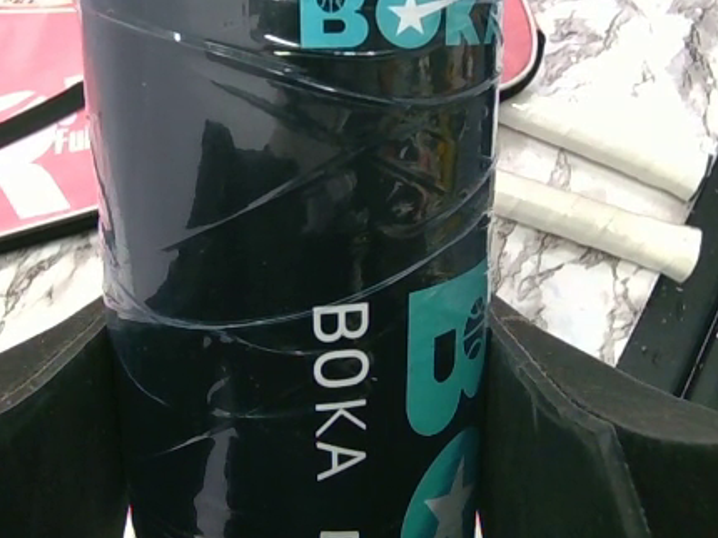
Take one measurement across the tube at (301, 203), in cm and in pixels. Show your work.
Actual size ≈ 5.7 cm
Edges: (101, 203), (490, 203)
Size in pixels = 490 - 101 = 389 px
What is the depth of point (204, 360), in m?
0.089
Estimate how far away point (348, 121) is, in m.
0.080
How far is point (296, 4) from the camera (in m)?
0.075
